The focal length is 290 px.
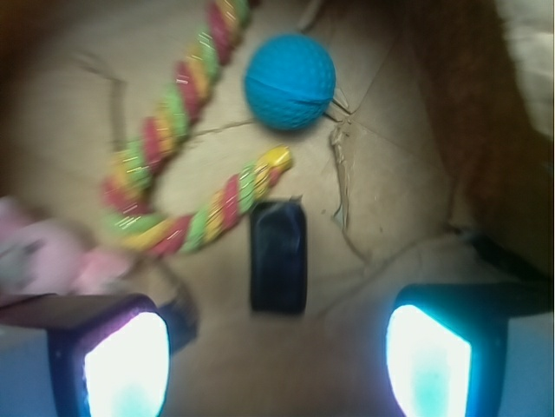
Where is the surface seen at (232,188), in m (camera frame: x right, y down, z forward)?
(-0.015, -0.012, 0.137)

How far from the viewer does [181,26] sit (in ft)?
0.450

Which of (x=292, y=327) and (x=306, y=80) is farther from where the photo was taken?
(x=292, y=327)

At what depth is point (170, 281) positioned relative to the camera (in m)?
0.147

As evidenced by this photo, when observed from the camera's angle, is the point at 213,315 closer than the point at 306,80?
No

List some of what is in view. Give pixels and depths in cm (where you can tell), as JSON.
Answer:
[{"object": "black box", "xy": [279, 257], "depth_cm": 11.4}, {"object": "blue ball", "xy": [290, 82], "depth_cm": 11.3}, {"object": "striped rope", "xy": [171, 119]}]

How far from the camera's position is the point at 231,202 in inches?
5.38

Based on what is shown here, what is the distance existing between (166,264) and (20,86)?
11.9 centimetres

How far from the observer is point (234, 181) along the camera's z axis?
13.7cm

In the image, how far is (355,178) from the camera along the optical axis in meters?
0.145

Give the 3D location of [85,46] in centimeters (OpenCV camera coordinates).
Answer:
(-9.0, -8.3, 13.5)

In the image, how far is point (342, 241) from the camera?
0.150m

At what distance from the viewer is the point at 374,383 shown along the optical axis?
160 mm

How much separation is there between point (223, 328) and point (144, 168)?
91 mm

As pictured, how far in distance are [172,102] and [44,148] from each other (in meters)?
0.070

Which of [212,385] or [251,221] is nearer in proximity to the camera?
[251,221]

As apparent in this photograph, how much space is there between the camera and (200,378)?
0.153 m

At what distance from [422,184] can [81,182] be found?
0.567ft
